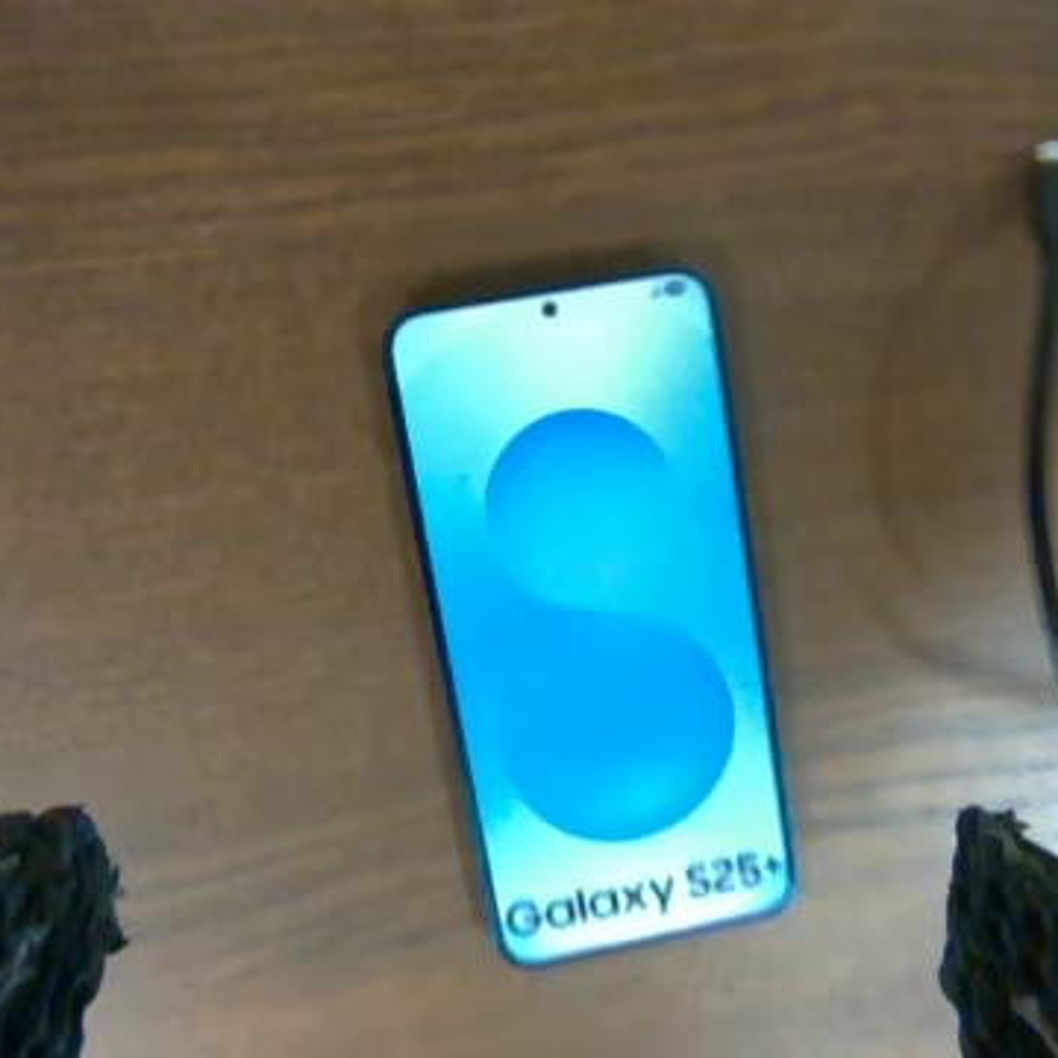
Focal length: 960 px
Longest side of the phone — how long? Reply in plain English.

Tip to tip, the phone measures about 0.156m.

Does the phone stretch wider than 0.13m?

Nope

